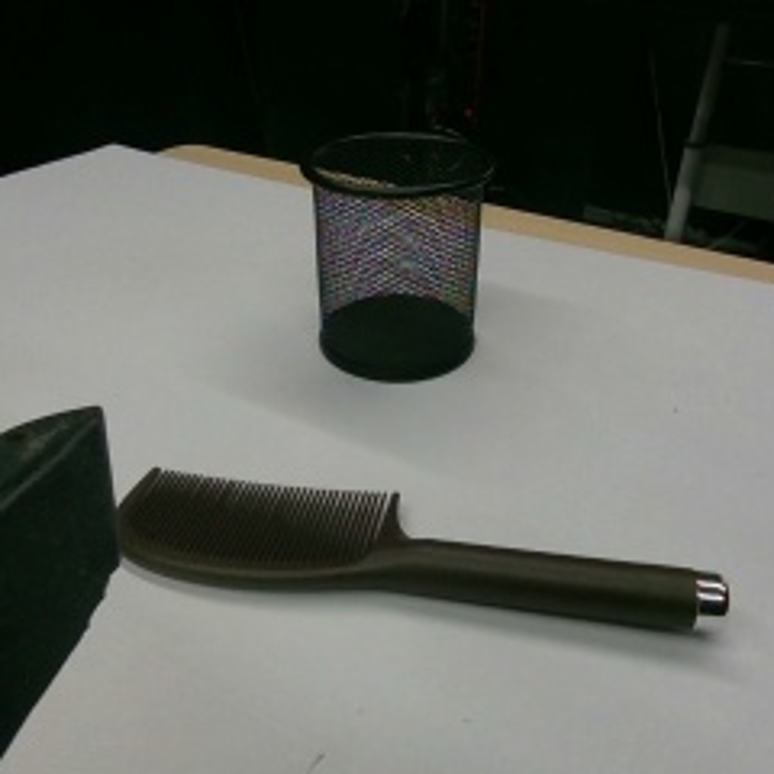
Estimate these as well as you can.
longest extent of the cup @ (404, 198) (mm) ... 125
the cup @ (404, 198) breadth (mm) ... 76
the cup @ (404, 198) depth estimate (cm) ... 29.3
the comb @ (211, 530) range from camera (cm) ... 25.9
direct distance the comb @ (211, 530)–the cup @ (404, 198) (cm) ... 15.4
